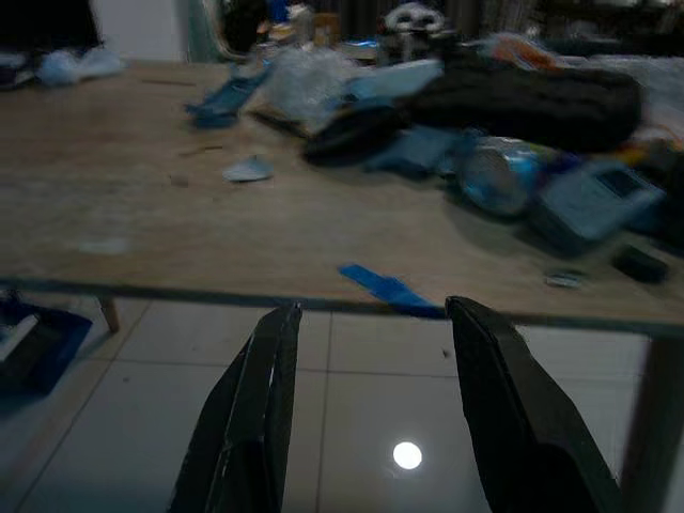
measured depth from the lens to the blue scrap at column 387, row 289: 0.238 meters
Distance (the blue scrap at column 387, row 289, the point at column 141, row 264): 0.141 meters
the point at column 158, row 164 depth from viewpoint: 0.378 meters
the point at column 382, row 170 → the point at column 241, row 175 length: 0.117 meters
